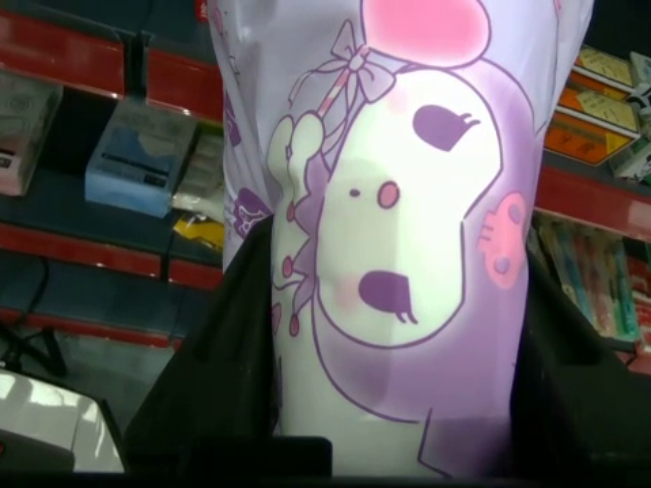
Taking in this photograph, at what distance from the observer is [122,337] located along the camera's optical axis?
1.051m

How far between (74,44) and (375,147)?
0.314 meters

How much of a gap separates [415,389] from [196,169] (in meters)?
0.679

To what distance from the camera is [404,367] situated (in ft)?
0.256

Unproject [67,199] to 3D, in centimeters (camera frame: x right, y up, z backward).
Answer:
(-38.5, 6.7, -67.5)

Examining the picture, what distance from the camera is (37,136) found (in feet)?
2.183

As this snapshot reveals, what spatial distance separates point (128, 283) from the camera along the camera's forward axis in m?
1.038

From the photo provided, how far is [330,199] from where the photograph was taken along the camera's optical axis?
0.083 meters

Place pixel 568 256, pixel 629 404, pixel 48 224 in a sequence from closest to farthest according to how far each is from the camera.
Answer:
1. pixel 629 404
2. pixel 48 224
3. pixel 568 256

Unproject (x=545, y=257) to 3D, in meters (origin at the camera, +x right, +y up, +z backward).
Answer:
(0.413, -0.027, -0.816)

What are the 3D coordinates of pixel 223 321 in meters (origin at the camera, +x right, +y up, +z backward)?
(-0.020, -0.016, -0.090)

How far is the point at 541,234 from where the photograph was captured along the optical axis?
2.733 feet

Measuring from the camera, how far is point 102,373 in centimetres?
105.5

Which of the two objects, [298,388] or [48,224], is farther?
[48,224]

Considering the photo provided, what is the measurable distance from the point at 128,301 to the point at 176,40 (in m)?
0.843

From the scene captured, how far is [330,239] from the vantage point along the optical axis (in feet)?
0.269

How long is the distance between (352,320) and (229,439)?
0.028m

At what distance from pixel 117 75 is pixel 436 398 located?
33.0 centimetres

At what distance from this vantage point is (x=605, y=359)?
0.261 feet

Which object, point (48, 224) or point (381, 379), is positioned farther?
point (48, 224)

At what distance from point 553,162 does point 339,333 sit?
0.352 m

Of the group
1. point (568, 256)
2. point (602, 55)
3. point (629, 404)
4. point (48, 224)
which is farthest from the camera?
point (568, 256)

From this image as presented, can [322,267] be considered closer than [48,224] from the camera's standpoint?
Yes
